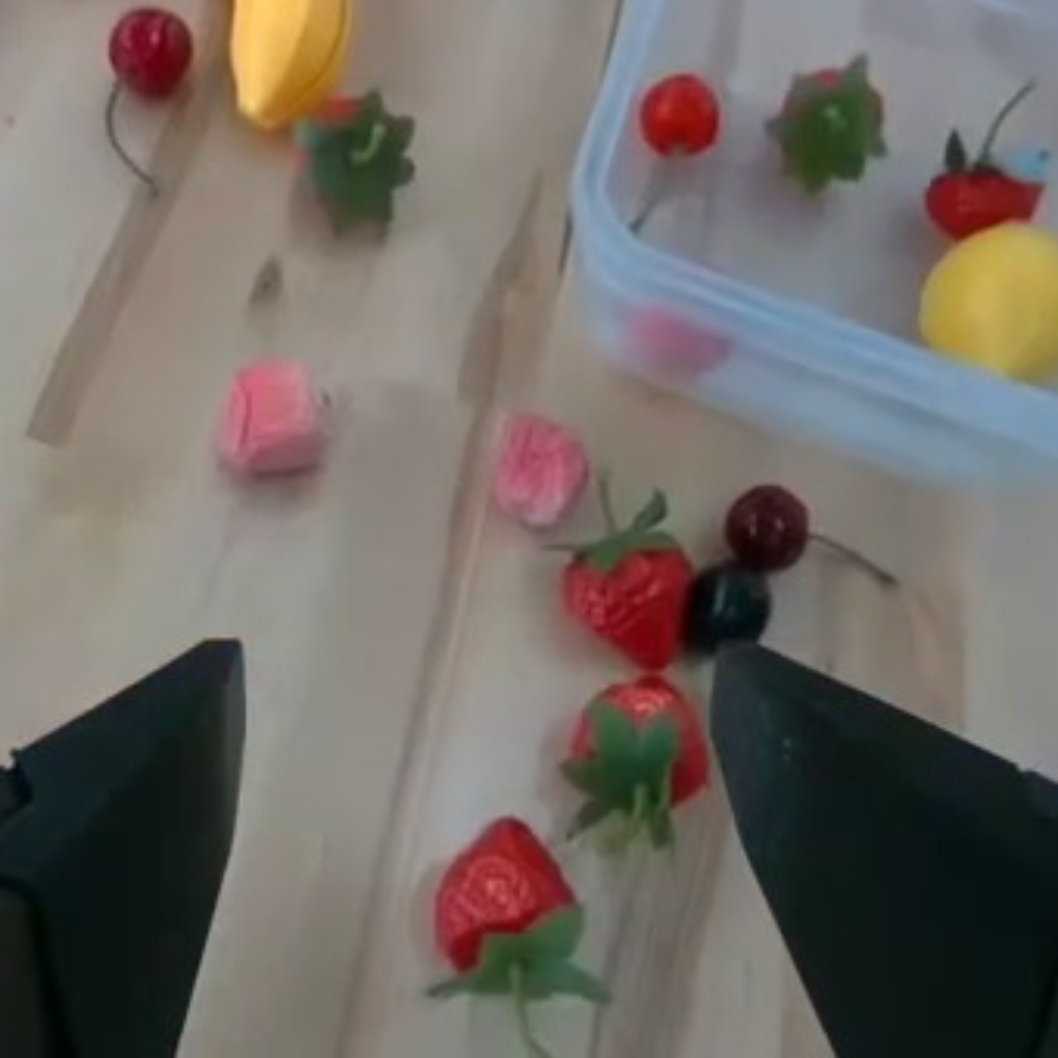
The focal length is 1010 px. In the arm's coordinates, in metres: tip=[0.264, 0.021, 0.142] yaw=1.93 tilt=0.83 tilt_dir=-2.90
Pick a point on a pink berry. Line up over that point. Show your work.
Pink berry: at (546, 465)
Going straight down, the gripper lands at: (363, 870)
Gap right in the image ≈ 0.044 m
Gap up in the image ≈ 0.098 m
Image right, in the arm's axes = (cos(yaw), sin(yaw)) = (cos(1.93), sin(1.93)) = (-0.352, 0.936)
Image up, in the arm's axes = (-sin(yaw), cos(yaw)) = (-0.936, -0.352)
Move = gap right * image right + gap up * image up = 0.044 * (-0.352, 0.936) + 0.098 * (-0.936, -0.352) = (-0.107, 0.007) m
Target = tip + move = (0.264, 0.021) + (-0.107, 0.007) = (0.157, 0.028) m
Length of the move = sqrt((-0.107)^2 + 0.007^2) = 0.107 m
Already lined up (within 0.02 m)? 0.107 >= 0.02, so no
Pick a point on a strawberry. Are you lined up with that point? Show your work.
Strawberry: at (502, 916)
Going straight down, the gripper lands at: (363, 870)
Gap right in the image ≈ 0.027 m
Gap up in the image ≈ -0.012 m
Image right, in the arm's axes = (cos(yaw), sin(yaw)) = (cos(1.93), sin(1.93)) = (-0.352, 0.936)
Image up, in the arm's axes = (-sin(yaw), cos(yaw)) = (-0.936, -0.352)
Move = gap right * image right + gap up * image up = 0.027 * (-0.352, 0.936) + (-0.012) * (-0.936, -0.352) = (0.002, 0.029) m
Target = tip + move = (0.264, 0.021) + (0.002, 0.029) = (0.266, 0.050) m
Length of the move = sqrt(0.002^2 + 0.029^2) = 0.029 m
Lined up (within 0.02 m)? 0.029 >= 0.02, so no
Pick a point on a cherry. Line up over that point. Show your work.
Cherry: at (726, 620)
Going straight down, the gripper lands at: (363, 870)
Gap right in the image ≈ 0.088 m
Gap up in the image ≈ 0.058 m
Image right, in the arm's axes = (cos(yaw), sin(yaw)) = (cos(1.93), sin(1.93)) = (-0.352, 0.936)
Image up, in the arm's axes = (-sin(yaw), cos(yaw)) = (-0.936, -0.352)
Move = gap right * image right + gap up * image up = 0.088 * (-0.352, 0.936) + 0.058 * (-0.936, -0.352) = (-0.085, 0.062) m
Target = tip + move = (0.264, 0.021) + (-0.085, 0.062) = (0.179, 0.083) m
Length of the move = sqrt((-0.085)^2 + 0.062^2) = 0.105 m
Already lined up (within 0.02 m)? 0.105 >= 0.02, so no
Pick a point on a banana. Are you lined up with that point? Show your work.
Banana: at (309, 14)
Going straight down, the gripper lands at: (363, 870)
Gap right in the image ≈ -0.024 m
Gap up in the image ≈ 0.239 m
Image right, in the arm's axes = (cos(yaw), sin(yaw)) = (cos(1.93), sin(1.93)) = (-0.352, 0.936)
Image up, in the arm's axes = (-sin(yaw), cos(yaw)) = (-0.936, -0.352)
Move = gap right * image right + gap up * image up = -0.024 * (-0.352, 0.936) + 0.239 * (-0.936, -0.352) = (-0.215, -0.107) m
Target = tip + move = (0.264, 0.021) + (-0.215, -0.107) = (0.049, -0.086) m
Length of the move = sqrt((-0.215)^2 + (-0.107)^2) = 0.240 m
Lined up (within 0.02 m)? 0.240 >= 0.02, so no
